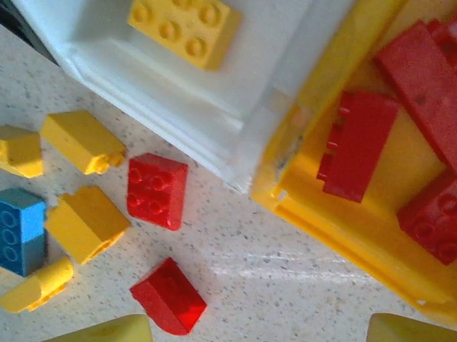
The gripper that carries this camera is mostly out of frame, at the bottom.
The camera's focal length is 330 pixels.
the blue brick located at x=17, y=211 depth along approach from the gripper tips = 14.5 cm.
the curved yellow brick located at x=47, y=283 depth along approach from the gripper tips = 13.1 cm.
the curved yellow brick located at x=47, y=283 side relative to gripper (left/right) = Left.
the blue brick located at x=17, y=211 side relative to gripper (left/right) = Left.
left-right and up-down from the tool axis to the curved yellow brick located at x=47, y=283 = Left 16.0 cm / down 9.2 cm.
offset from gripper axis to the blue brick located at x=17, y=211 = Left 17.5 cm / down 3.7 cm.
